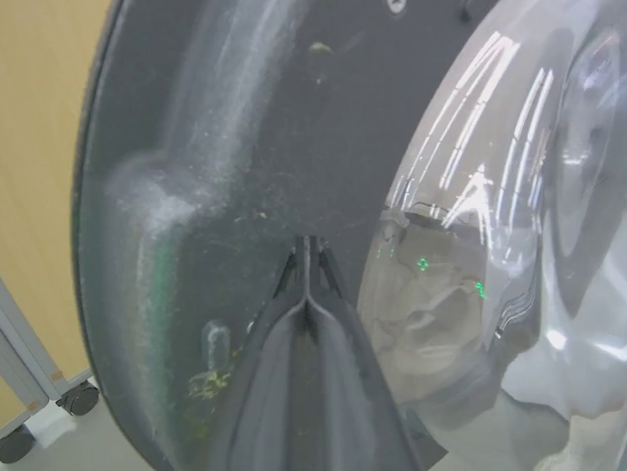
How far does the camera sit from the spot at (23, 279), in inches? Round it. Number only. 22
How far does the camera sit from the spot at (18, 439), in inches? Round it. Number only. 24
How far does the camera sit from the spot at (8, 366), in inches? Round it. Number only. 23
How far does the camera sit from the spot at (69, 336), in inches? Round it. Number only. 25
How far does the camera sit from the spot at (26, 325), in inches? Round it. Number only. 23
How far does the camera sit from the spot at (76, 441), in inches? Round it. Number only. 25
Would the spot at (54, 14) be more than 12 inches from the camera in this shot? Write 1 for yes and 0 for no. 1
